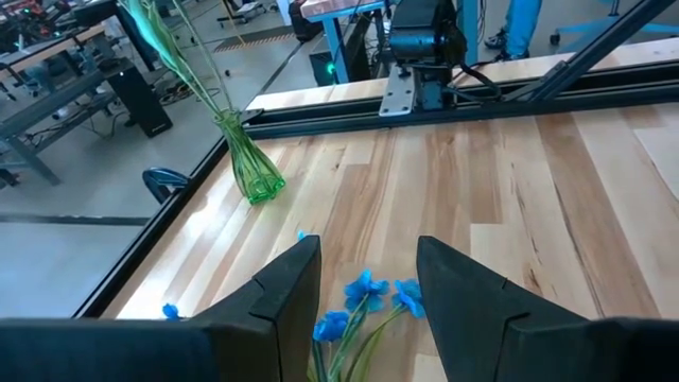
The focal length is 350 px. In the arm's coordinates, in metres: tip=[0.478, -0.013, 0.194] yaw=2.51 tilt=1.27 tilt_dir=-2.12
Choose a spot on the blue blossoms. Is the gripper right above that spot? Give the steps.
Blue blossoms: pixel (365, 297)
Going straight down, the gripper lands: below the image
Offset right in the image ≈ -0.037 m
Offset up in the image ≈ 0.115 m
Image right, in the arm's axes = (cos(yaw), sin(yaw)) = (cos(2.51), sin(2.51)) = (-0.807, 0.590)
Image up, in the arm's axes = (-sin(yaw), cos(yaw)) = (-0.590, -0.807)
Move = offset right × image right + offset up × image up = -0.037 × (-0.807, 0.590) + 0.115 × (-0.590, -0.807) = (-0.038, -0.115) m
Goal = tip + move = (0.478, -0.013) + (-0.038, -0.115) = (0.440, -0.128) m
Length of the move = √((-0.038)² + (-0.115)²) = 0.121 m
Lined up (within 0.02 m)? 0.121 ≥ 0.02, so no
